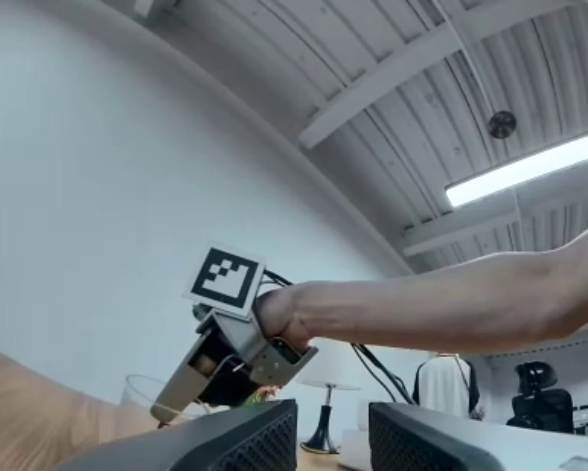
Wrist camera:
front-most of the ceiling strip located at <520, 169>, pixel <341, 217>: The ceiling strip located at <520, 169>
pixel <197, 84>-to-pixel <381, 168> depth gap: 0.56 m
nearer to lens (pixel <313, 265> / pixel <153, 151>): Pixel <153, 151>
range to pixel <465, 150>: 1.66 m
